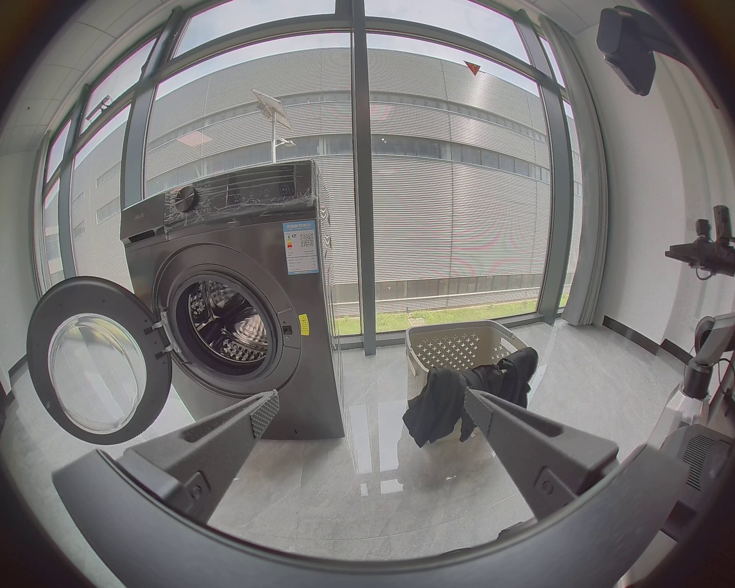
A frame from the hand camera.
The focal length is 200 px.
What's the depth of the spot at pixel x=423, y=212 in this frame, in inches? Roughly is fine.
41 inches.
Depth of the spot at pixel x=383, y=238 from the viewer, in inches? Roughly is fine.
43 inches.
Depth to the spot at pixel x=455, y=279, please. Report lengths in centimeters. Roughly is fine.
122 centimeters.
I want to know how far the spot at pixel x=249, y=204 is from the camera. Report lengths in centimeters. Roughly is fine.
35 centimeters.
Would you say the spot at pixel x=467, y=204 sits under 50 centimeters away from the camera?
No.
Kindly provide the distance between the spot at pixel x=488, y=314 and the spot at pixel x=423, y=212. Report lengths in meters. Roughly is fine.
0.90 meters.
